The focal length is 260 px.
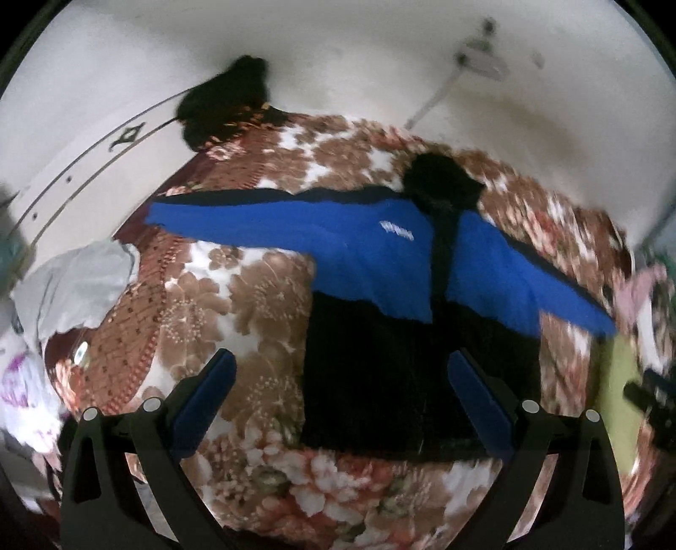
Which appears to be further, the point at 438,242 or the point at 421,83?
the point at 421,83

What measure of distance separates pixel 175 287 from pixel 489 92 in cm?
112.1

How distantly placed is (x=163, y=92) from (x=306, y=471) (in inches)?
42.88

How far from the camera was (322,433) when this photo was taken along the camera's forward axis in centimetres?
33.4

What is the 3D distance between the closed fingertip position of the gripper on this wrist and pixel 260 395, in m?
0.32

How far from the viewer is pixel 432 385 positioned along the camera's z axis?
0.40 meters

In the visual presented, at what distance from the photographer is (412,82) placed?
717 millimetres

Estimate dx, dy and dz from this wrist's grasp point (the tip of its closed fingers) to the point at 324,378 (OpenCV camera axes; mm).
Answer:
(-27, 116, 244)

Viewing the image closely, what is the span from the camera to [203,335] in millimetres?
423

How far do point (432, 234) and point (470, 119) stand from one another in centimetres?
55.3

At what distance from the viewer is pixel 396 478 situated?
1.033ft

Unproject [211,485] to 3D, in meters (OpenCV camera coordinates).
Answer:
(-0.201, 0.317, 0.266)

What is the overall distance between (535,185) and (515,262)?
1.498 ft

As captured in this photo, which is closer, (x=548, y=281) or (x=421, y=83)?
(x=548, y=281)

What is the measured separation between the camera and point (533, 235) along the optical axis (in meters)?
0.72

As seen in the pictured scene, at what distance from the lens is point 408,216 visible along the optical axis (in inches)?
25.24

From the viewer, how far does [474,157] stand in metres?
0.82

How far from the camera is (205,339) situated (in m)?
0.42

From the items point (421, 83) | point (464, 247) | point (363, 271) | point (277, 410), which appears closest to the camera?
point (277, 410)

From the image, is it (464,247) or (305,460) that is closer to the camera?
(305,460)

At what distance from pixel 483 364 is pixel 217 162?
91.7cm

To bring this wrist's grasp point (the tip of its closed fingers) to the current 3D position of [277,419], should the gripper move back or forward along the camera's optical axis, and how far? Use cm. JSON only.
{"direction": "forward", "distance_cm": 22.6}

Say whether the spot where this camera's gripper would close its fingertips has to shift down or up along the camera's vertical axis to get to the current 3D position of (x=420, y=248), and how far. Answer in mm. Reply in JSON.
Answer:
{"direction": "up", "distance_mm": 108}

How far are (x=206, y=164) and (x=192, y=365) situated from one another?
0.65 meters

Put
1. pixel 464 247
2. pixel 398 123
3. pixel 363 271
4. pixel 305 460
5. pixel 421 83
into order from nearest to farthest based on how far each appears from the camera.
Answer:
1. pixel 305 460
2. pixel 363 271
3. pixel 464 247
4. pixel 421 83
5. pixel 398 123

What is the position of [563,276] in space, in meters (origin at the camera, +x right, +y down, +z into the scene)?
(0.727, -0.009, 0.621)

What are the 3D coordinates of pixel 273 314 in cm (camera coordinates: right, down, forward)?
(-12.8, 6.6, 47.1)
